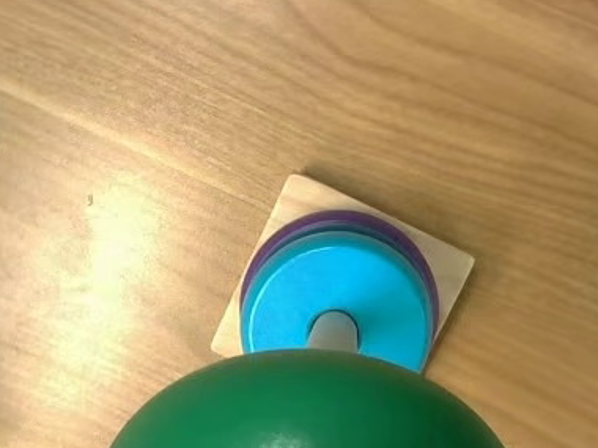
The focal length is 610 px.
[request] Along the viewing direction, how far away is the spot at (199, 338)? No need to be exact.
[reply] 28 centimeters
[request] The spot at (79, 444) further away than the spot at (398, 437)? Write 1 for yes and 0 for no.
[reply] 1
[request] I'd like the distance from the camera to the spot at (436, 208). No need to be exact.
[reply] 27 centimeters
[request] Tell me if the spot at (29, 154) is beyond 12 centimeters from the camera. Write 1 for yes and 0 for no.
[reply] 1
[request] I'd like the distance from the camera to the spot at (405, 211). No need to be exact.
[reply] 27 centimeters
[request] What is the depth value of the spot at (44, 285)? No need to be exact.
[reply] 28 centimeters
